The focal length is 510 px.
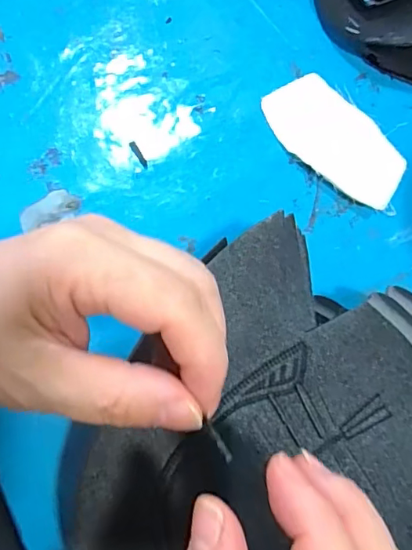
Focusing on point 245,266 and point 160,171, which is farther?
point 160,171

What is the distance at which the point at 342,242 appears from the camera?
31.4 centimetres

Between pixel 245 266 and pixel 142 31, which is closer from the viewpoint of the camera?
pixel 245 266

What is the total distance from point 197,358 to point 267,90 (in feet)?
0.737

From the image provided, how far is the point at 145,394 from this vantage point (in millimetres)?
171

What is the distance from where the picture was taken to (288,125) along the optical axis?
321mm

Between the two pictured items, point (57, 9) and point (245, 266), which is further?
point (57, 9)

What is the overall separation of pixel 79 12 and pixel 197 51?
0.290 feet

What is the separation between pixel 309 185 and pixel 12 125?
19.3cm

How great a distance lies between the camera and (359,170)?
1.048ft

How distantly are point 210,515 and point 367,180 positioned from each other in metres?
0.230

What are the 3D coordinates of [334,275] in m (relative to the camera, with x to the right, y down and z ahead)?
(0.077, -0.002, 0.307)

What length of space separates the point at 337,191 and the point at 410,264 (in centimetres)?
6.1

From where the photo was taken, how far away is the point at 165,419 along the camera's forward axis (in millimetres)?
173

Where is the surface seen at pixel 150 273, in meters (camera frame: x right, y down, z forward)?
(-0.018, -0.001, 0.165)

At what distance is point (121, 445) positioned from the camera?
23.6 cm

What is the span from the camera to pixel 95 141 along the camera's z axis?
0.317 m

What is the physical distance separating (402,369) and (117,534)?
14.9cm

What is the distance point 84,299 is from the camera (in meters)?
0.163

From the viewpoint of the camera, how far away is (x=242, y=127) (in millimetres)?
325

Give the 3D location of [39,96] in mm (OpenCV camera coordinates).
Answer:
(-109, -118, 321)
